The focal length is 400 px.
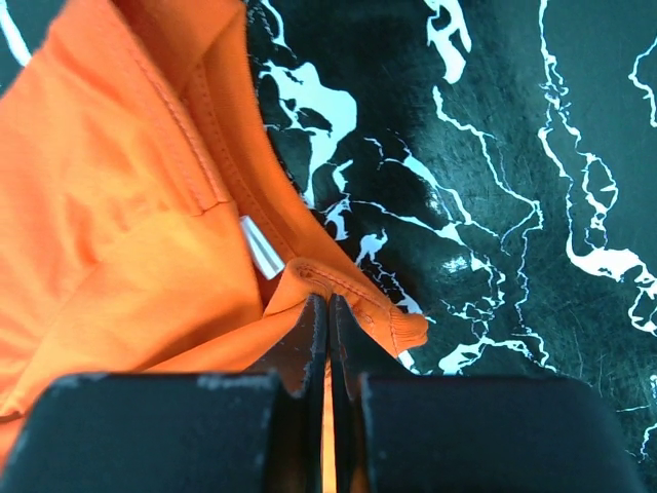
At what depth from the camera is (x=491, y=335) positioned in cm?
19.6

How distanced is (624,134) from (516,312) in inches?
3.39

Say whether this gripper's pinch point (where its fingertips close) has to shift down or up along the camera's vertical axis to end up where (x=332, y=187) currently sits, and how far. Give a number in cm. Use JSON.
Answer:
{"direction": "up", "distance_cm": 4.6}

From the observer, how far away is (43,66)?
0.148 meters

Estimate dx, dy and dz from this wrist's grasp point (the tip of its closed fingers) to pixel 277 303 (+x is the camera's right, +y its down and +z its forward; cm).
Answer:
(-2.1, 0.3, 1.9)

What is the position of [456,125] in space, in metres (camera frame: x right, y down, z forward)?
(0.047, -0.048, 0.153)

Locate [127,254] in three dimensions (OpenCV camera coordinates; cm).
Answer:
(-9.0, 0.1, 17.5)

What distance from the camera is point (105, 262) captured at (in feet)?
0.590

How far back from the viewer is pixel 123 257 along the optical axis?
177 millimetres

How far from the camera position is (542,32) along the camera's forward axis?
5.39 inches

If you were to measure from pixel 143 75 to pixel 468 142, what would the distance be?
121 mm

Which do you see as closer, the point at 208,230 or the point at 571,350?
the point at 208,230

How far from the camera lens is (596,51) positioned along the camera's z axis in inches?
5.45

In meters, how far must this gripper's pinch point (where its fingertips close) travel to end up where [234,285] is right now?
0.048

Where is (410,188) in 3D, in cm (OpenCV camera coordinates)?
(3.2, -2.6, 16.6)

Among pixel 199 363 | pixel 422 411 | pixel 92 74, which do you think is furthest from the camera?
pixel 199 363

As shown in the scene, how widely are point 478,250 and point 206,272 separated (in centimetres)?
11.9

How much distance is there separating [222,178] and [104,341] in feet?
0.346

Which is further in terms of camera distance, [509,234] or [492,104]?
[509,234]

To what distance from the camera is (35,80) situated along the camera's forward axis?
150 mm

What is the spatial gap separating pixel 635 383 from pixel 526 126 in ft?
0.491

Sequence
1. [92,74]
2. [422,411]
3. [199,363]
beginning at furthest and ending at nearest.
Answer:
[199,363], [92,74], [422,411]

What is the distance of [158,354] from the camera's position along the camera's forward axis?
0.648 ft

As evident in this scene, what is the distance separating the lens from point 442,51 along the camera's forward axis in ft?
0.467

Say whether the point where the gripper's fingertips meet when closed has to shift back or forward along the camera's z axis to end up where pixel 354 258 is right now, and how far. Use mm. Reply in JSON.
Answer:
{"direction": "forward", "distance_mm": 34}

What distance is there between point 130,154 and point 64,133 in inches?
1.15
